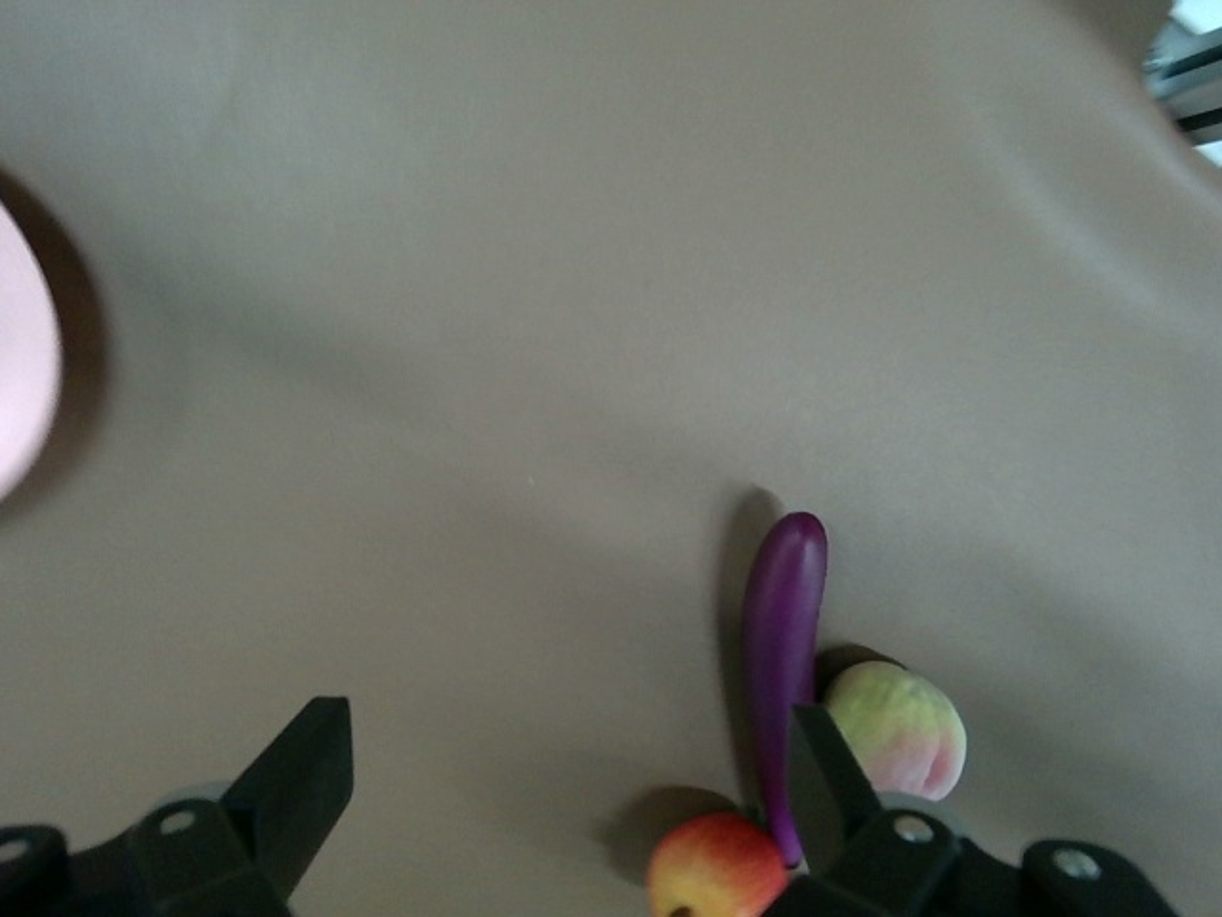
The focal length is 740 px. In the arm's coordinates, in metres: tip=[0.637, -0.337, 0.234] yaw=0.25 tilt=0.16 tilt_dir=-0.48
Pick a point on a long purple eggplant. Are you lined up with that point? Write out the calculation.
Long purple eggplant: pixel (787, 577)
Where the gripper would land: (545, 501)
Error right in the image ≈ 0.120 m
Error up in the image ≈ -0.036 m
Image right, in the arm's axes = (cos(yaw), sin(yaw)) = (cos(0.25), sin(0.25)) = (0.969, 0.247)
Image up, in the arm's axes = (-sin(yaw), cos(yaw)) = (-0.247, 0.969)
Move = error right · image right + error up · image up = 0.120 · (0.969, 0.247) + (-0.036) · (-0.247, 0.969) = (0.125, -0.005) m
Target = tip + move = (0.637, -0.337) + (0.125, -0.005) = (0.762, -0.342) m
Length of the move = √(0.125² + (-0.005)²) = 0.125 m
Lined up (within 0.02 m)? 0.125 ≥ 0.02, so no
